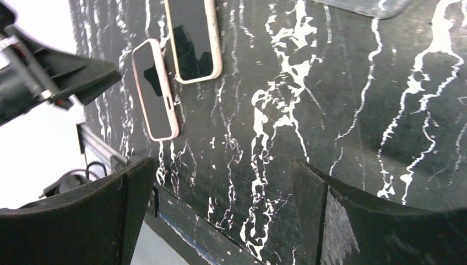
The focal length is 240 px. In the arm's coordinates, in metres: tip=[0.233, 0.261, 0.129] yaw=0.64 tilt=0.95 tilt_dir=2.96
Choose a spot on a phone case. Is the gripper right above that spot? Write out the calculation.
Phone case: pixel (216, 57)
Spot straight below the gripper: (305, 133)
Offset right in the picture ≈ -0.106 m
Offset up in the picture ≈ 0.073 m
Picture right, in the arm's axes = (cos(yaw), sin(yaw)) = (cos(0.64), sin(0.64)) = (0.802, 0.597)
Picture up, in the arm's axes = (-sin(yaw), cos(yaw)) = (-0.597, 0.802)
Move = offset right × picture right + offset up × picture up = -0.106 × (0.802, 0.597) + 0.073 × (-0.597, 0.802) = (-0.129, -0.005) m
Goal = tip + move = (0.233, 0.261) + (-0.129, -0.005) = (0.104, 0.256) m
Length of the move = √((-0.129)² + (-0.005)²) = 0.129 m
Lined up (within 0.02 m)? 0.129 ≥ 0.02, so no
